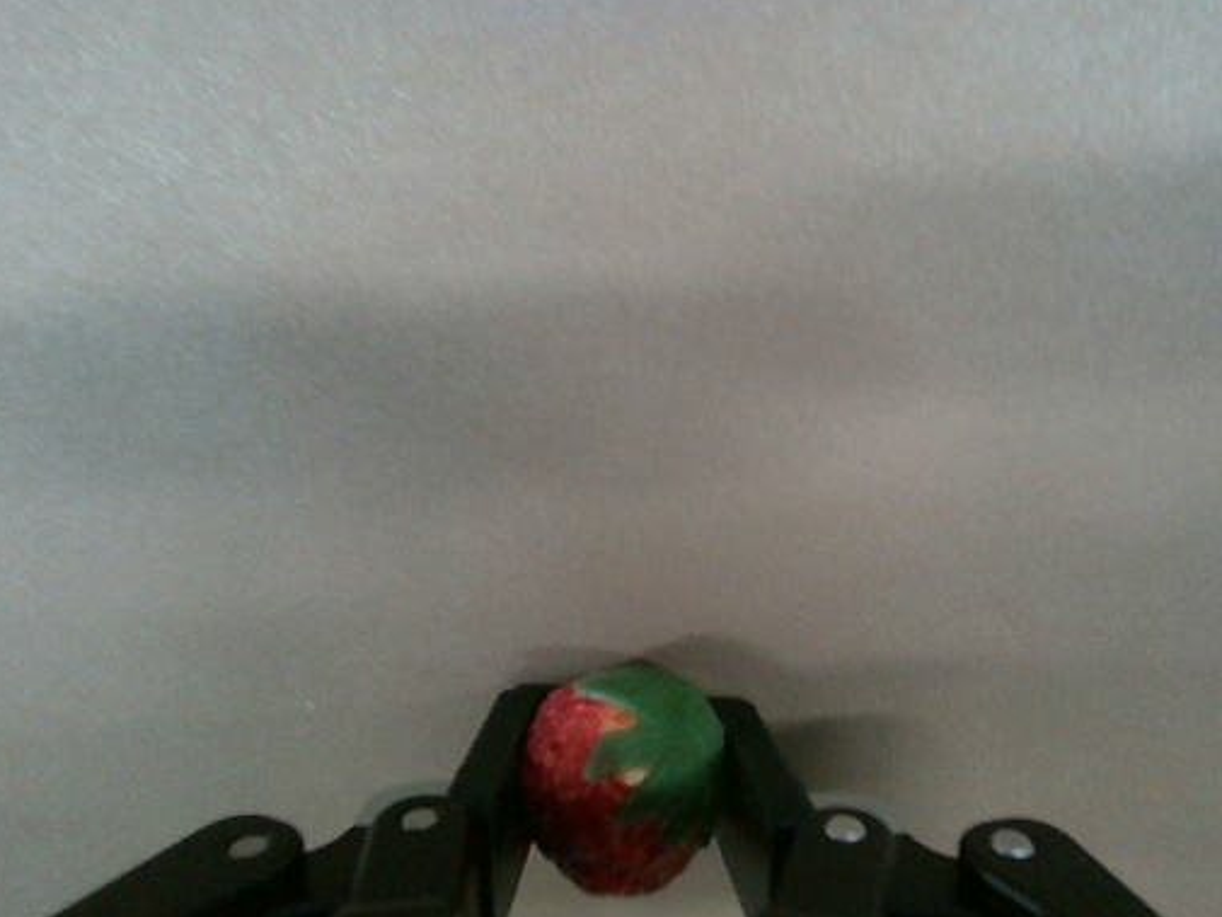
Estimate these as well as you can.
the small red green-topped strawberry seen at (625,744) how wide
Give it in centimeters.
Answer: 2.9
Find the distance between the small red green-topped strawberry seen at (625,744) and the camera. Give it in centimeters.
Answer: 13.4
